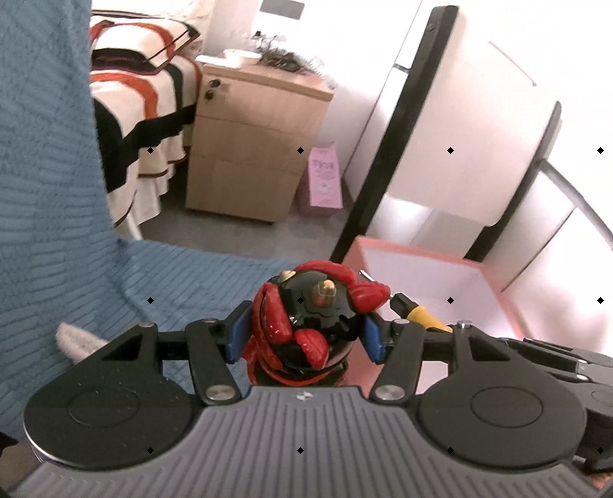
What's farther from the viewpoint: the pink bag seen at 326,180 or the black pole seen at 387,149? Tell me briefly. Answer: The pink bag, it's more distant.
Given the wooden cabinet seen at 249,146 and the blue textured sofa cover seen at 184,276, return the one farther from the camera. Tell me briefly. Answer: I'd go with the wooden cabinet.
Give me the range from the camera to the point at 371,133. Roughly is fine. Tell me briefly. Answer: It's roughly 1282 mm from the lens.
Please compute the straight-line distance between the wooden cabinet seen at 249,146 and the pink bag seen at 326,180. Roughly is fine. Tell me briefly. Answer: It's about 460 mm.
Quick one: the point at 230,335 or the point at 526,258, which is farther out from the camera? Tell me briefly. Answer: The point at 526,258 is further away.
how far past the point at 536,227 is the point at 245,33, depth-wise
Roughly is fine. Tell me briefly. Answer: The gap is 518 mm.
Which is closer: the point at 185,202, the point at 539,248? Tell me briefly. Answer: The point at 539,248 is closer to the camera.
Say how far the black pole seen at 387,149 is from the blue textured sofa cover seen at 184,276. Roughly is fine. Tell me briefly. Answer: About 355 mm, straight-line.
